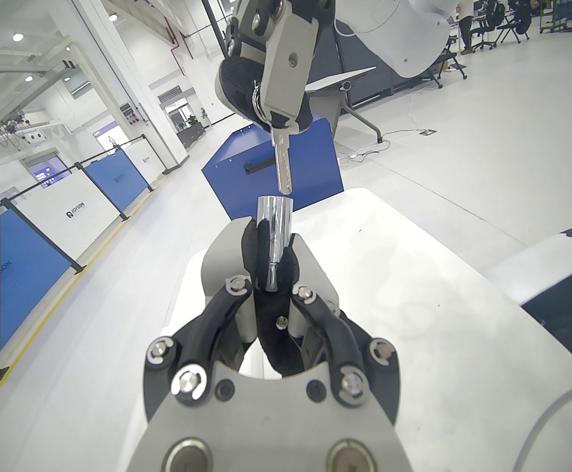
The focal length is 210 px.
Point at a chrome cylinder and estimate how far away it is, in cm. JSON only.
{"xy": [275, 210], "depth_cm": 11.3}
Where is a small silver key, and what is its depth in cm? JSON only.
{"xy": [280, 138], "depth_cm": 11.6}
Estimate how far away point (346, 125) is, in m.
3.26
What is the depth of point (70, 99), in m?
4.54
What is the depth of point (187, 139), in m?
6.90
